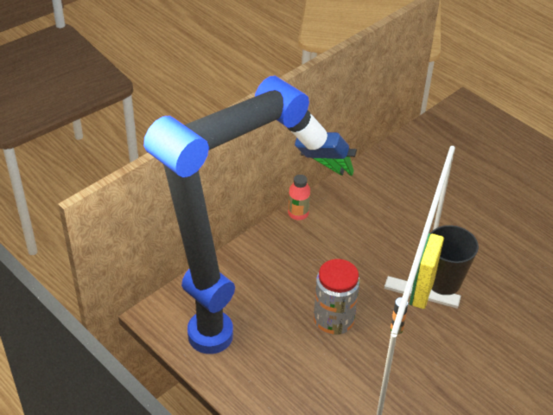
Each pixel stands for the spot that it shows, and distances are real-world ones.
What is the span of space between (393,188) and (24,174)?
1.422 m

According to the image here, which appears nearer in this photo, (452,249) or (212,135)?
(212,135)

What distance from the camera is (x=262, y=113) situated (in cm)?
166.9

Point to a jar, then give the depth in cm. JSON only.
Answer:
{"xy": [336, 296], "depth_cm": 185.2}

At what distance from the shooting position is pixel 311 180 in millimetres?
2493

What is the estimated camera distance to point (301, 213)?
2157mm

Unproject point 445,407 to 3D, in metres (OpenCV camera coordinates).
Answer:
(0.326, 0.387, 1.830)

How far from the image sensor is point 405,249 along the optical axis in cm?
211.7

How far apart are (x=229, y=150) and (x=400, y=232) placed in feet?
1.414

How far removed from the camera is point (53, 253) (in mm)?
2894

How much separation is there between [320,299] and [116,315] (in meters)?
0.556

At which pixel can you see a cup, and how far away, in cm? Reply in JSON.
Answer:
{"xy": [454, 251], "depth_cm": 173.5}

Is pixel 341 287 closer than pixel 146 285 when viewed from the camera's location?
Yes

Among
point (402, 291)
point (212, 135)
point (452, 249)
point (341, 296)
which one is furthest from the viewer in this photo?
point (402, 291)

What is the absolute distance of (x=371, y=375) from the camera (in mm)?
1878

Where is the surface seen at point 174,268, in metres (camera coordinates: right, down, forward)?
(-0.242, 0.145, 2.259)

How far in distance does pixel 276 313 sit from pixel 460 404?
0.416m

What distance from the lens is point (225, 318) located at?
192.5 centimetres

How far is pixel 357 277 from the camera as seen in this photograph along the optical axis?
185.9 cm
